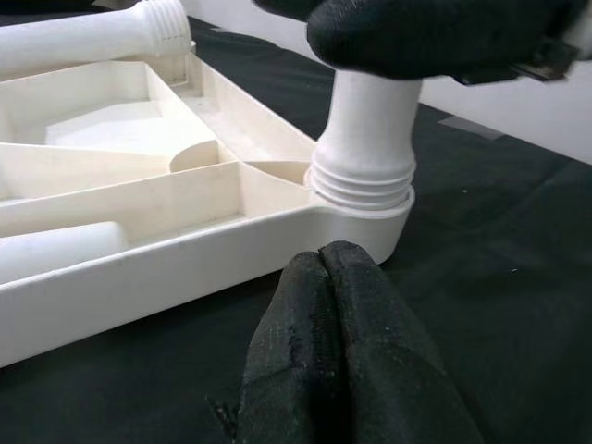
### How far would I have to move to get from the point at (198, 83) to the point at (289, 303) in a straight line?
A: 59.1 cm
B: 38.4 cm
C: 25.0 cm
B

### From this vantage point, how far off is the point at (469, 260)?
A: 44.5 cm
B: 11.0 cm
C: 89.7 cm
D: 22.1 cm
D

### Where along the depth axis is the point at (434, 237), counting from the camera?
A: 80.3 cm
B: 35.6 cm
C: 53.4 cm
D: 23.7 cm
D

